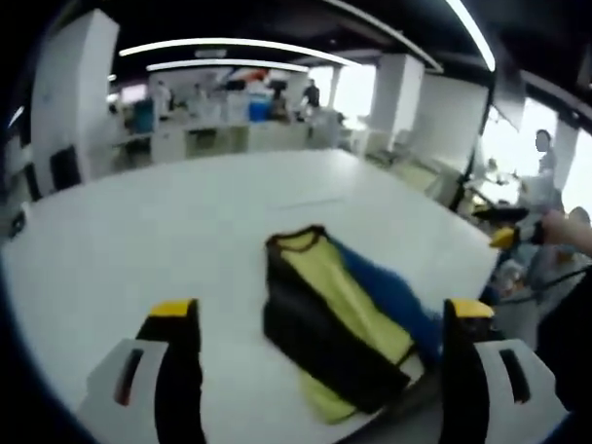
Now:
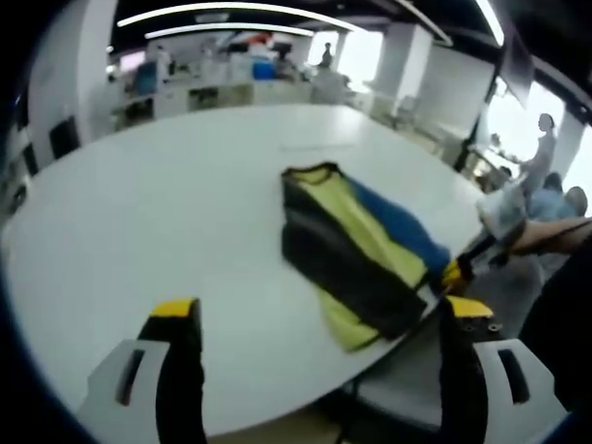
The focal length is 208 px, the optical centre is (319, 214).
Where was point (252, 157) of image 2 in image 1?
[239, 218]
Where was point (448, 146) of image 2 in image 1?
[445, 179]
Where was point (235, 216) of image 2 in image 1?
[219, 289]
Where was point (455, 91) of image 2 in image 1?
[449, 119]
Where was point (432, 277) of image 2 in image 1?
[420, 347]
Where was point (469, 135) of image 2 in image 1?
[465, 171]
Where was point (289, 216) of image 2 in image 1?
[272, 291]
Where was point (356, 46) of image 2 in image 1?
[350, 80]
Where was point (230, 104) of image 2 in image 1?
[226, 147]
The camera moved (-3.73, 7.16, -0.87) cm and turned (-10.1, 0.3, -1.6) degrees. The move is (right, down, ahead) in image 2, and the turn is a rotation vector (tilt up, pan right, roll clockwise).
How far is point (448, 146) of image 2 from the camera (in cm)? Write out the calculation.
Match in image 1: (445, 179)
Lens distortion: too large to triangulate
Depth by eye ~ 205.6 cm
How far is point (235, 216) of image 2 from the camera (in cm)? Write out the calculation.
Match in image 1: (219, 289)
Lens distortion: too large to triangulate
Depth by eye ~ 37.7 cm
